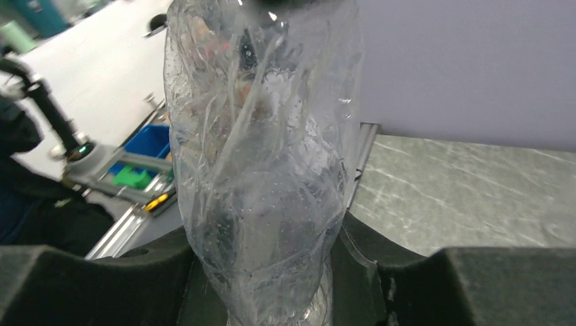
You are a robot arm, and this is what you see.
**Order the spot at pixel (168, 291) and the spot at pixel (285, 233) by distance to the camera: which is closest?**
the spot at pixel (168, 291)

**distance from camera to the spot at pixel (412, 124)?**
approximately 0.753 m

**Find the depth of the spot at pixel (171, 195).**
approximately 0.788 m

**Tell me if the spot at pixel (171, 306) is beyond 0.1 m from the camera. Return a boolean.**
false

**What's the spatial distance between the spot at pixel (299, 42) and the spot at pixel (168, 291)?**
approximately 0.072 m

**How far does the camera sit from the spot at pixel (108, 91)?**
approximately 2.109 m

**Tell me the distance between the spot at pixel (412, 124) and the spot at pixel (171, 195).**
approximately 0.660 m

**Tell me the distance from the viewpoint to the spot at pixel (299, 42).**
approximately 0.085 m

